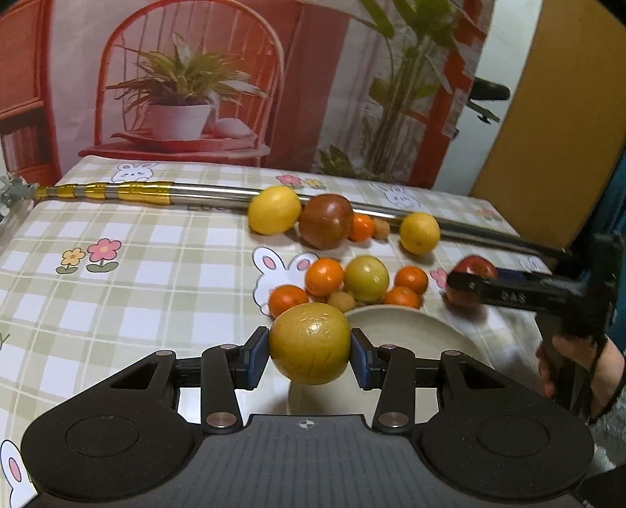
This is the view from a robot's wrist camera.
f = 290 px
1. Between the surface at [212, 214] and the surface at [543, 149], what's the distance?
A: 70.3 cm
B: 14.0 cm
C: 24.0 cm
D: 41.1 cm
A
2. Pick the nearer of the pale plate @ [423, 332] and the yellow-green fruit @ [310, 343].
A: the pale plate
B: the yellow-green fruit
B
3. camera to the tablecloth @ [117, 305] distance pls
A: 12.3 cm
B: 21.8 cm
B
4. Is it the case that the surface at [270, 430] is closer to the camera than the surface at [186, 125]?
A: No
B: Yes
B
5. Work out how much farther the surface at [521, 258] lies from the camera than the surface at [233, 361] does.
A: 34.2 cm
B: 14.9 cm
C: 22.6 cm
A
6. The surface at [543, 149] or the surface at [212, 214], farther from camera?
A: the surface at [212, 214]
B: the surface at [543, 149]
B
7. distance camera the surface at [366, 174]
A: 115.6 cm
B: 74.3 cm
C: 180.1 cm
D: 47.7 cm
B
